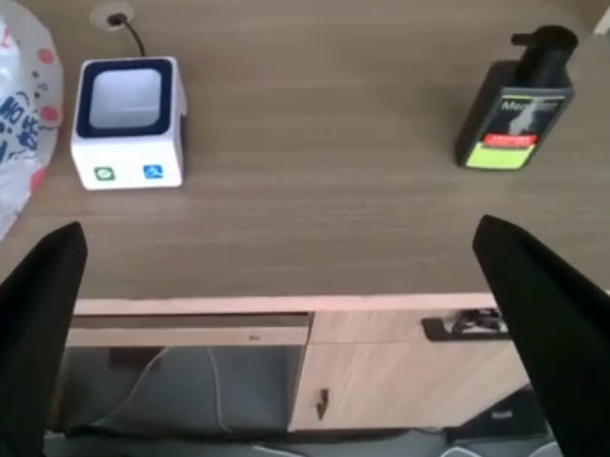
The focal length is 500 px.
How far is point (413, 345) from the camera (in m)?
0.563
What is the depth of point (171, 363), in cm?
110.8
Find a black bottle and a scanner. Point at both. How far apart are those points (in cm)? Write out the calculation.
Black bottle: at (519, 108), depth: about 40.2 cm
Scanner: at (129, 126), depth: about 43.7 cm
Offset across the image: about 32.7 cm
Depth offset = 43.7 - 40.2 = 3.5 cm
Straight-line distance = sqrt(offset across the image^2 + depth offset^2) = sqrt(32.7^2 + 3.5^2) = 32.9 cm
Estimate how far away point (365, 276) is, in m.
0.422
